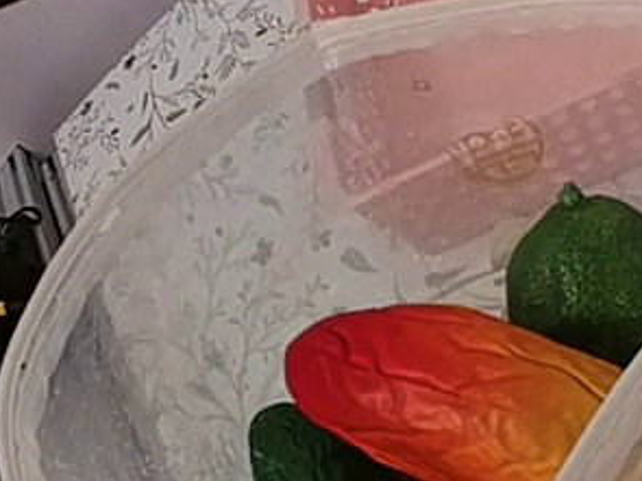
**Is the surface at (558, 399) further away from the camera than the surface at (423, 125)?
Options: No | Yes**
No

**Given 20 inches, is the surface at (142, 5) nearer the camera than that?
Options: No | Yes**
No

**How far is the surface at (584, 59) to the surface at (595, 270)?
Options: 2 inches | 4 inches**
2 inches

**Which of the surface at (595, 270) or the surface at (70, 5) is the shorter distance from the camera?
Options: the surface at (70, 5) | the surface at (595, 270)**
the surface at (595, 270)

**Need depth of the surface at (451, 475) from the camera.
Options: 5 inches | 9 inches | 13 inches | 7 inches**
7 inches

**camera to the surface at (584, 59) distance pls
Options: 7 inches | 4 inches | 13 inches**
7 inches

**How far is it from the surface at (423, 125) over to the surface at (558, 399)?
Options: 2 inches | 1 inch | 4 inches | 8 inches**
4 inches

